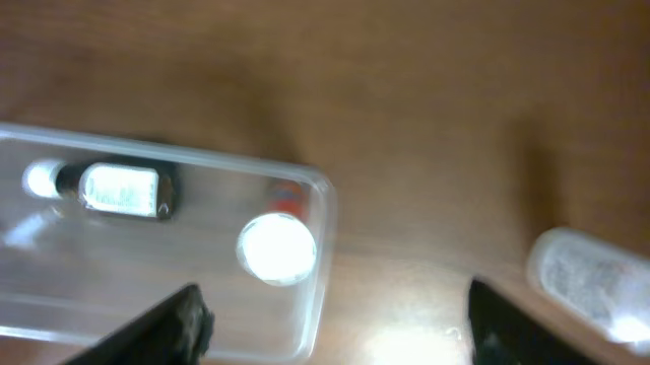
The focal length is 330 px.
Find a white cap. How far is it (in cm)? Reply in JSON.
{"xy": [42, 171], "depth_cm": 25.9}
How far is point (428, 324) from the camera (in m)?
0.31
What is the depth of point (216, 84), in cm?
27.2
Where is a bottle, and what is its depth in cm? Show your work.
Position in the image: (120, 186)
Opposite edges: (97, 209), (104, 159)
Span in the image = sqrt((104 - 97)**2 + (209 - 159)**2) = 50 px
Actual span ~ 3.9 cm
Distance from the camera = focal length * actual span / span in the image = 330 * 3.9 / 50 = 25.7 cm
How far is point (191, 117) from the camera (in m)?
0.28
